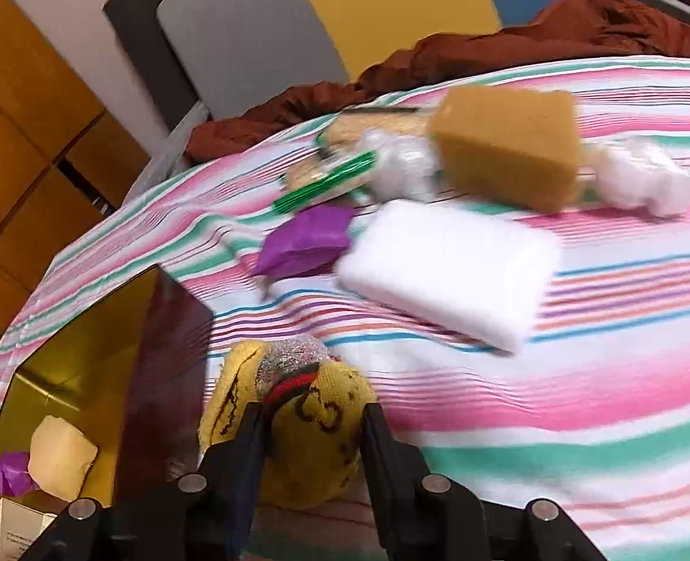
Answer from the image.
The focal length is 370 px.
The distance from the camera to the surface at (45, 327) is 0.422 metres.
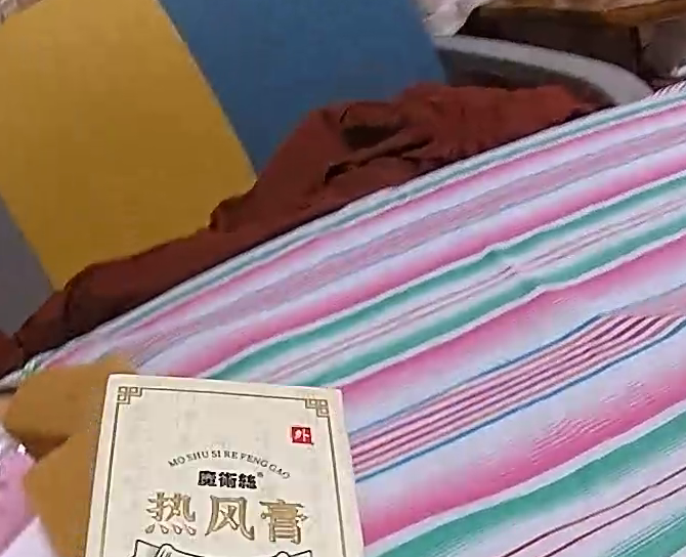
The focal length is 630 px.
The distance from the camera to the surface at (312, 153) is 0.666 metres.
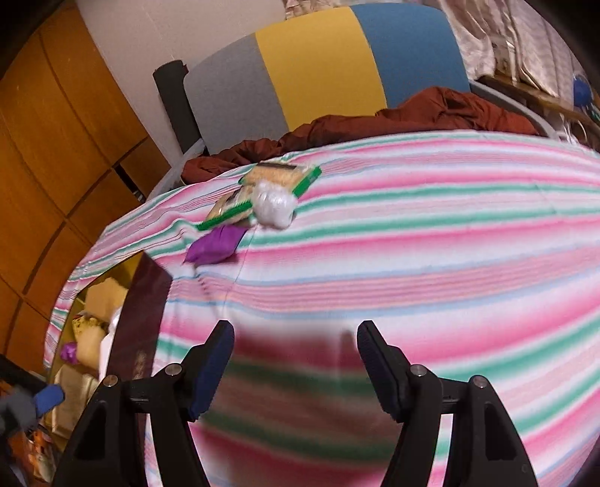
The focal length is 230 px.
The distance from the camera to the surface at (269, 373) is 0.145 metres.
